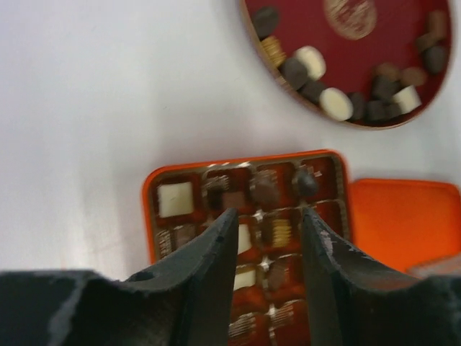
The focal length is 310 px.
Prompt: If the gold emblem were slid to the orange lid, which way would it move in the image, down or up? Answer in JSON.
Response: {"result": "down"}

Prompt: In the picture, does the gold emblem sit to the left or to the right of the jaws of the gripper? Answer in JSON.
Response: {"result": "right"}

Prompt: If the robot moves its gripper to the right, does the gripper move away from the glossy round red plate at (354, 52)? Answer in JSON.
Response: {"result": false}

